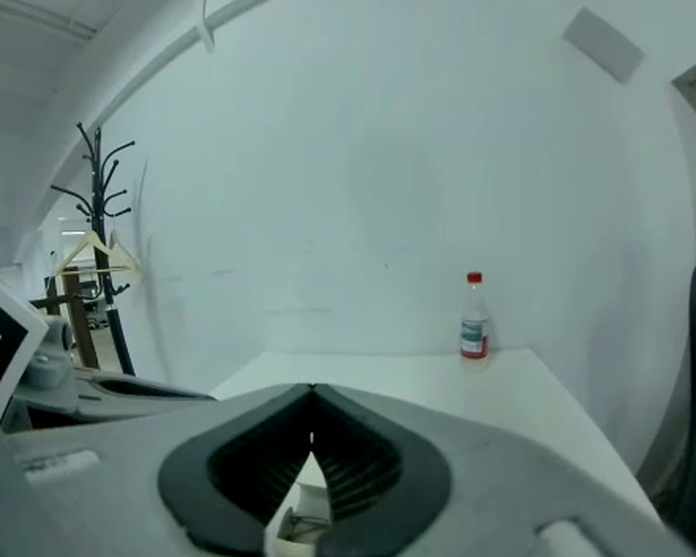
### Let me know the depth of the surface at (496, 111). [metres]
0.52 metres

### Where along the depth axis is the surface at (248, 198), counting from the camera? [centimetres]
72 centimetres

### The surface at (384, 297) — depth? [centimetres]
67 centimetres

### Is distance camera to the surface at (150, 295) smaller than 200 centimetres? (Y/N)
Y

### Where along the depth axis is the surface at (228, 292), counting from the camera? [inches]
32 inches

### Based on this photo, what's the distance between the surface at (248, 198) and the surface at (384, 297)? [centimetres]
54 centimetres

